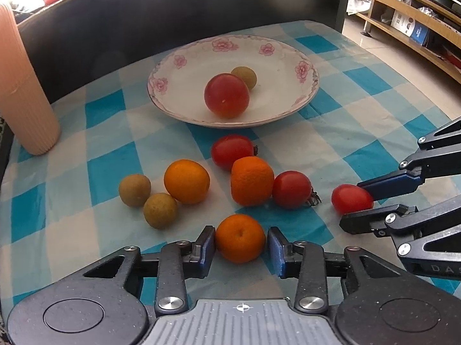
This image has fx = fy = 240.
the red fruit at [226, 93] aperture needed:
0.043 meters.
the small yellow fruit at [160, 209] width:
0.024 meters.
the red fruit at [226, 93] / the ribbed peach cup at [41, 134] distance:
0.217 meters.
